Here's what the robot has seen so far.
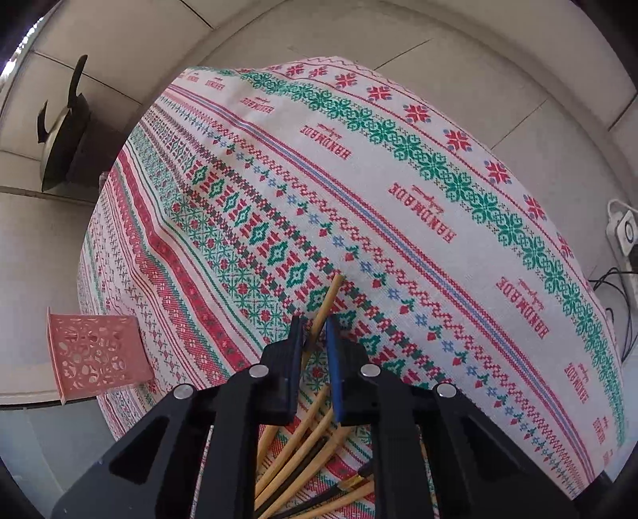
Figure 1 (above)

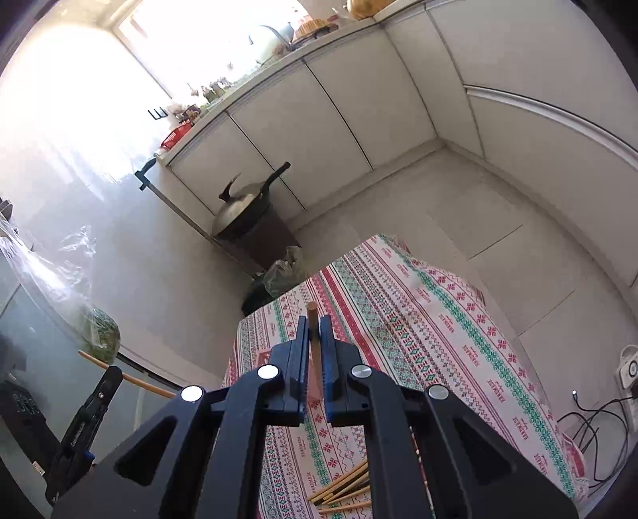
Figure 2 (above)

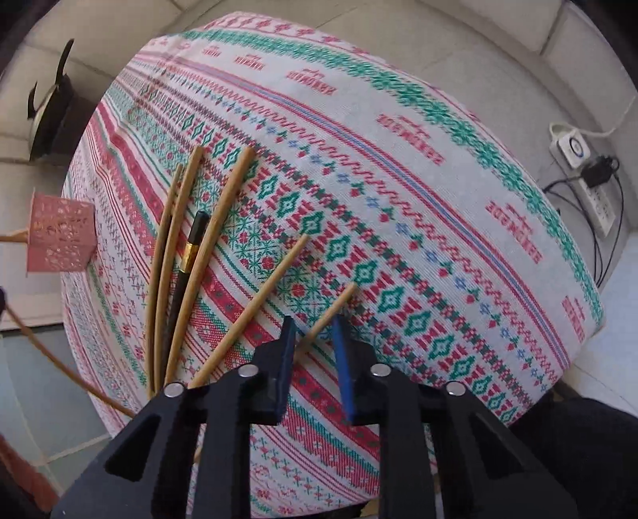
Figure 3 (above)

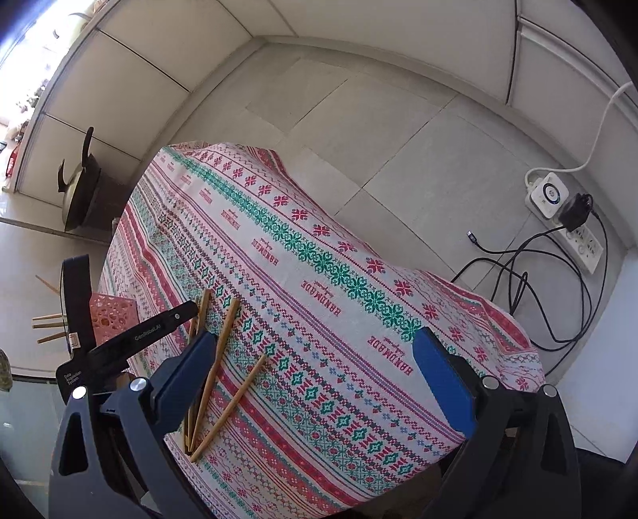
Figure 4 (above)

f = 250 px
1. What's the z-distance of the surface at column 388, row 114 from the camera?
Around 19.5 inches.
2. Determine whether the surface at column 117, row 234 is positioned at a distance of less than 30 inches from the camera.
Yep.
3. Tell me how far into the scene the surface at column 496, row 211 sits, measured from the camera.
Around 14.3 inches.
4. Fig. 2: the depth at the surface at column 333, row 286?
Around 21.4 inches.
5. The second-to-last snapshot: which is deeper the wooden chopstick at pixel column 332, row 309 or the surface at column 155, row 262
The surface at column 155, row 262.
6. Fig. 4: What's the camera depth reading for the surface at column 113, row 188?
Around 28.7 inches.
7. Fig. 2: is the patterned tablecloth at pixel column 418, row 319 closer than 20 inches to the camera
Yep.
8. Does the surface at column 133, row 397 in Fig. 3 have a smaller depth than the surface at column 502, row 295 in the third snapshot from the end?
Yep.
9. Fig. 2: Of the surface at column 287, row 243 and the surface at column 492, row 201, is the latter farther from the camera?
Nope.
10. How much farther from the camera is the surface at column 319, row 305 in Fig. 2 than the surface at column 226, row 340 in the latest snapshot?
11.6 inches.
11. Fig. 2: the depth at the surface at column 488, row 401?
Around 9.1 inches.
